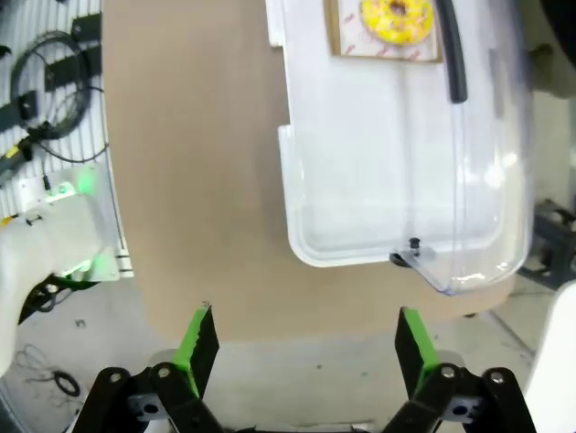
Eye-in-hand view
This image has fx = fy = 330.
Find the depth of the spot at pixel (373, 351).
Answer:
1.474 m
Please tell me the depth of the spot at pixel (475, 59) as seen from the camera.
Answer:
0.359 m
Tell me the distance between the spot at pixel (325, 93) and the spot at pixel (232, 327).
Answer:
0.353 m
